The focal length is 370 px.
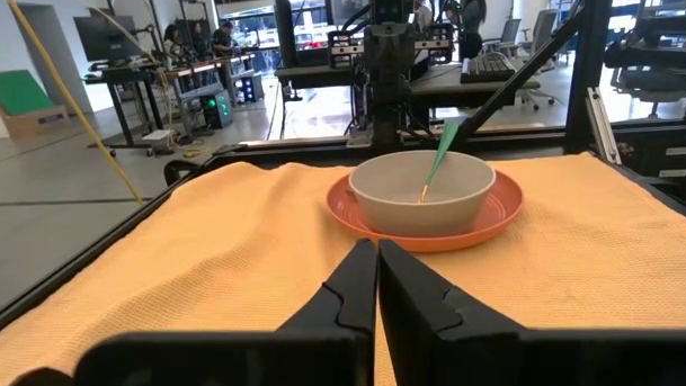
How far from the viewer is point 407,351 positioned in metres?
0.074

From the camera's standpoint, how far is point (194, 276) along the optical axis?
383 mm

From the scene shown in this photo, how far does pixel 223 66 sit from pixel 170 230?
537.2 cm

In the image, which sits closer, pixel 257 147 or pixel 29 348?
pixel 29 348

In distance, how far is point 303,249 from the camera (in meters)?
0.428

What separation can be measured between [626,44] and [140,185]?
142.74 inches

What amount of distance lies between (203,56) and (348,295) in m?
5.538

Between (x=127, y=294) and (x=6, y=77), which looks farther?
(x=6, y=77)

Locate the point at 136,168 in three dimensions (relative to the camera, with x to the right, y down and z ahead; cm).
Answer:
(-219.9, -26.4, 387.4)

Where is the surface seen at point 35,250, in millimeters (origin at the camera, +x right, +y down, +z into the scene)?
(-2056, 385, 2415)

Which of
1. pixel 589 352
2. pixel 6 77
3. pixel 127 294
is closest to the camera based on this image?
pixel 589 352

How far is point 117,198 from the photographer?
3.108 meters

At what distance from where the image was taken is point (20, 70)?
5.153 meters

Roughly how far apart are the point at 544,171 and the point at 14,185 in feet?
16.089

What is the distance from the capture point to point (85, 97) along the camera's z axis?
491.1 centimetres

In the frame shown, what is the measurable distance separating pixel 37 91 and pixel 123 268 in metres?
6.635

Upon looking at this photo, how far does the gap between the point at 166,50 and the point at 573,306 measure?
5262 millimetres

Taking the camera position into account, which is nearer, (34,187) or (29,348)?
(29,348)

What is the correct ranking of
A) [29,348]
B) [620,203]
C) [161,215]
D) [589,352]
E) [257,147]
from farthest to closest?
[257,147] → [161,215] → [620,203] → [29,348] → [589,352]

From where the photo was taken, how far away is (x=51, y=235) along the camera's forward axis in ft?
8.551

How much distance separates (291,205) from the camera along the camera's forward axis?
1.808ft

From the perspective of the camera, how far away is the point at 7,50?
5.032 meters

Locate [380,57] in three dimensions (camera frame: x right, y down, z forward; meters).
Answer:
(0.054, -0.197, 0.532)
